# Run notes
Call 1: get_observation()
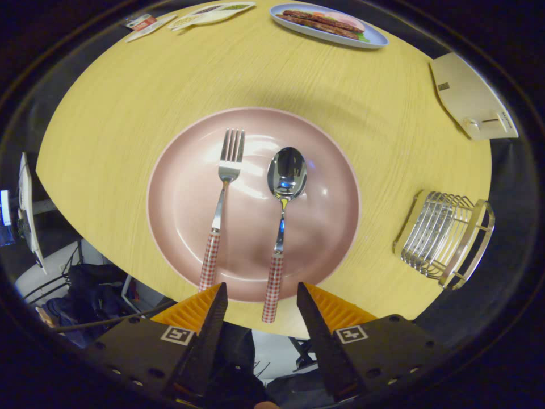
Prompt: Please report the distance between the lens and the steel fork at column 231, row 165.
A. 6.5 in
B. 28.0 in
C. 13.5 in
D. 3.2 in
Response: A.

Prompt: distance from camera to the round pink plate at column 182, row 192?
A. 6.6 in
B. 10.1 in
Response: A.

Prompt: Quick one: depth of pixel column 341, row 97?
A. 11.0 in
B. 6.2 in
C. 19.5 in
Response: B.

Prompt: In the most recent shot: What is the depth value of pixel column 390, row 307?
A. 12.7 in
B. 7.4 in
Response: B.

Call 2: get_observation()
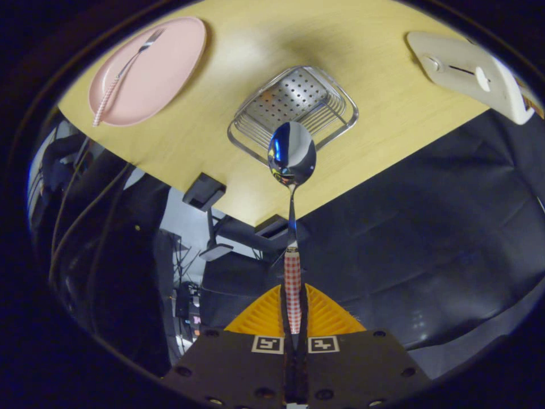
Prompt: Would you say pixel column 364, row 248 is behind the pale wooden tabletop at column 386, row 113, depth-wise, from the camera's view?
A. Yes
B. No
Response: A.

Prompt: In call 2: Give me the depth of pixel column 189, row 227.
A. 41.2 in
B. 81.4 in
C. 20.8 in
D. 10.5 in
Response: B.

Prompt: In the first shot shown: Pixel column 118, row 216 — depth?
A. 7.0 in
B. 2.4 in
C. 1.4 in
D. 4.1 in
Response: A.

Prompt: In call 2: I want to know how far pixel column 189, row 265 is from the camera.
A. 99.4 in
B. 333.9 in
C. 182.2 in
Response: A.

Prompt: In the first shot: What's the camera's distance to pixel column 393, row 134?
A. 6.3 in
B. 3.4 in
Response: A.

